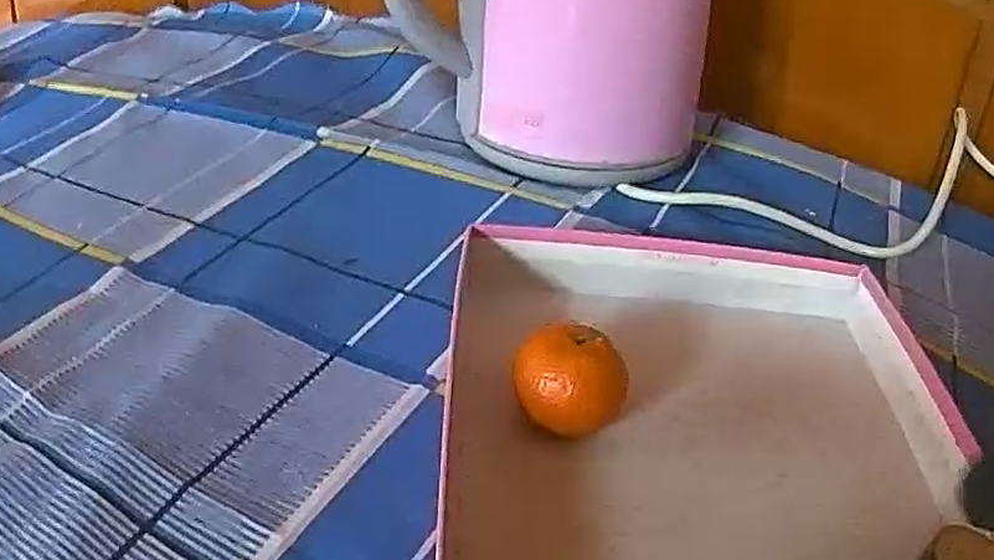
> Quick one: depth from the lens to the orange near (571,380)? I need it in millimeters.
247 mm
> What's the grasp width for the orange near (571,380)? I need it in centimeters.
3.8 cm
